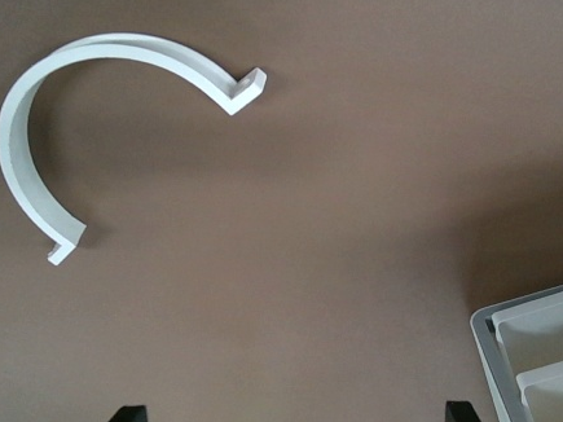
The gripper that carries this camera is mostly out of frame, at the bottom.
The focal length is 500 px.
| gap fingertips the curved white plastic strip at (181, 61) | 8.0 in |
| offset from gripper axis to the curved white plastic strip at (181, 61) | 2.9 in to the left, 5.6 in up |
